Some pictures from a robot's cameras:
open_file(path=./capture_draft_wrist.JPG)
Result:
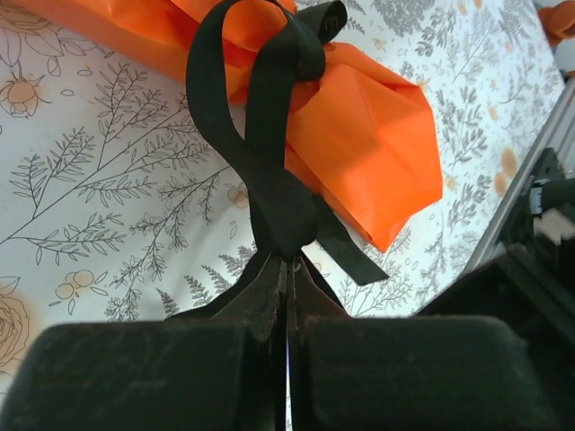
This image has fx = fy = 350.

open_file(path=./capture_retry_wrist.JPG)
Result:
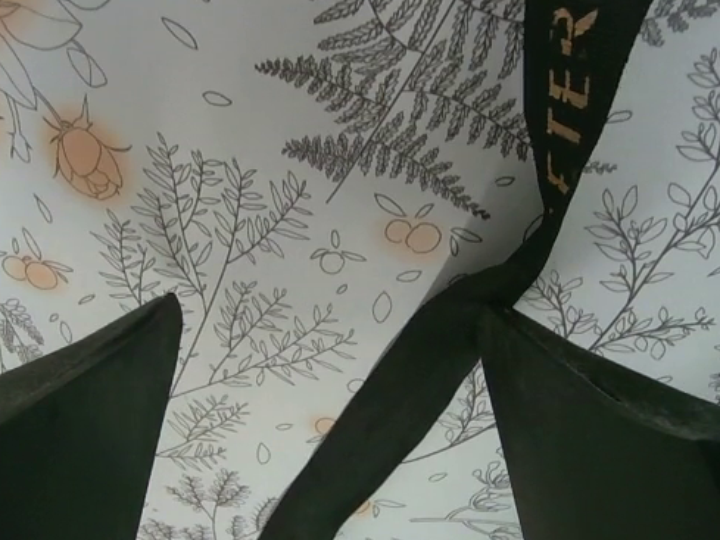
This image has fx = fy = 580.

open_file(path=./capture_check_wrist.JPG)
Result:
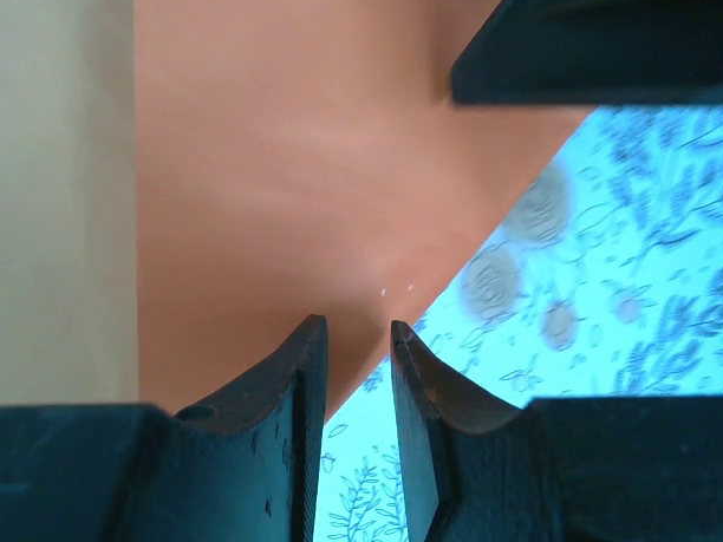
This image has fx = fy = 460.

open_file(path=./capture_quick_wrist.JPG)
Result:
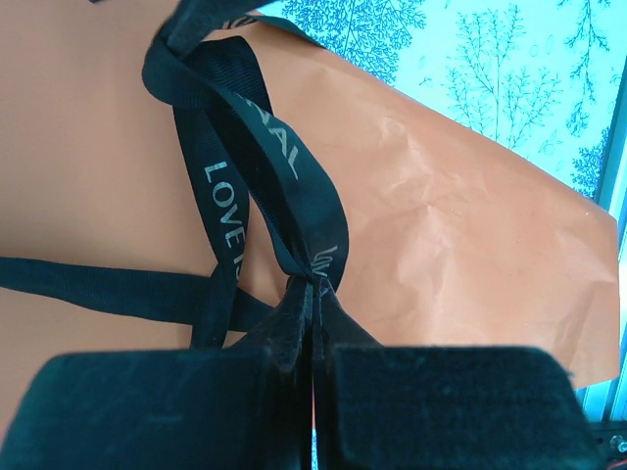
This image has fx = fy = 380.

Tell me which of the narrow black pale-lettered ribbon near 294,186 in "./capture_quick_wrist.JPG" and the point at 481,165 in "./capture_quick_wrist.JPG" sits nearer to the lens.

That would be the narrow black pale-lettered ribbon near 294,186 in "./capture_quick_wrist.JPG".

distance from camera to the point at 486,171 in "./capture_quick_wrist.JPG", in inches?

The camera is 8 inches from the point at 486,171 in "./capture_quick_wrist.JPG".

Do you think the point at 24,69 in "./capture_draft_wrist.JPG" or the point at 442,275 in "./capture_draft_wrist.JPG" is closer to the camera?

Pretty sure it's the point at 24,69 in "./capture_draft_wrist.JPG".

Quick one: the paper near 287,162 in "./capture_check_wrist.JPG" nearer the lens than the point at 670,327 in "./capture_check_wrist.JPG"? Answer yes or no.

Yes.

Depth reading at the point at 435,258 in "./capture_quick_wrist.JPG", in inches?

Roughly 9 inches from the viewpoint.

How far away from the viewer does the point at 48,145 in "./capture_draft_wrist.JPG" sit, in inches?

It's 7 inches away.

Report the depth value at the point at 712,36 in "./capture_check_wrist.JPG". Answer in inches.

I'd say 4 inches.

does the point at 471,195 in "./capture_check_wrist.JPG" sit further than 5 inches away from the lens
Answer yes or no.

Yes.

